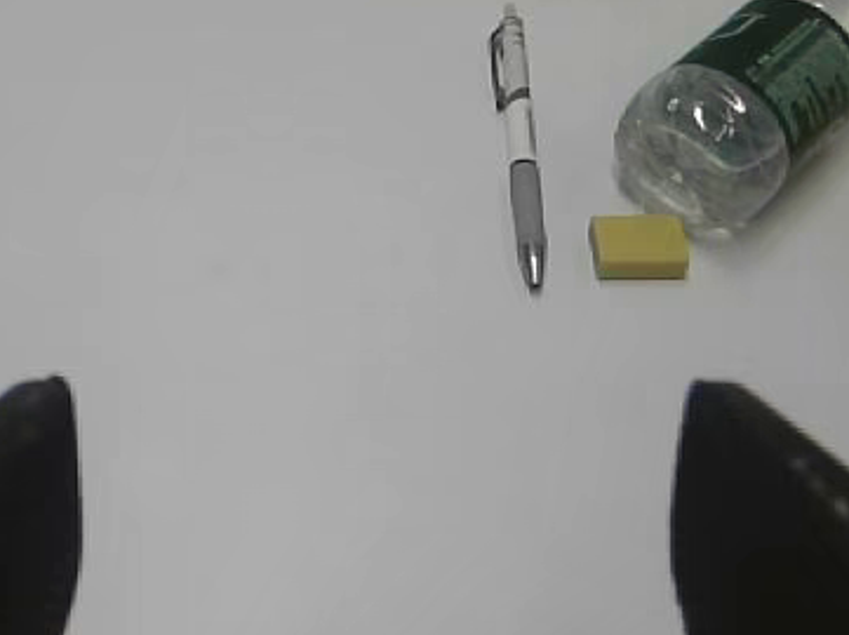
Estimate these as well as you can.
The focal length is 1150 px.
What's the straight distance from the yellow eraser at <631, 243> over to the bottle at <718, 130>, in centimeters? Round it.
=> 5 centimeters
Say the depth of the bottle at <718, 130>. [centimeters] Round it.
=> 40 centimeters
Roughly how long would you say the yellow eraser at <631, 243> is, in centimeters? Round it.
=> 3 centimeters
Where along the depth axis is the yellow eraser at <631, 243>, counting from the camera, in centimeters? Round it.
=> 41 centimeters
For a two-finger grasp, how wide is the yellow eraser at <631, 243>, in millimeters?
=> 24 millimeters
